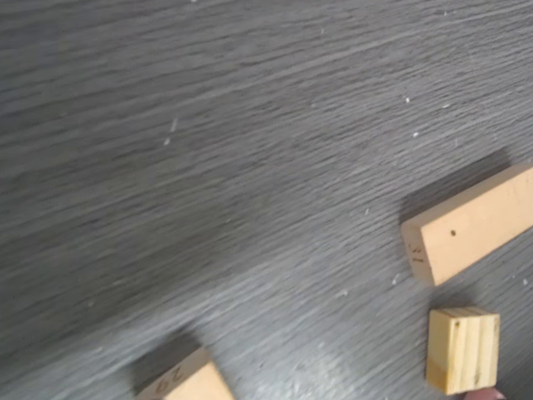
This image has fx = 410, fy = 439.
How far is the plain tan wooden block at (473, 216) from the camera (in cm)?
17.4
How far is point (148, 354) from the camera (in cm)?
13.2
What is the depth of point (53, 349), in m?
0.120
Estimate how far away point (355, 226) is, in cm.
16.6
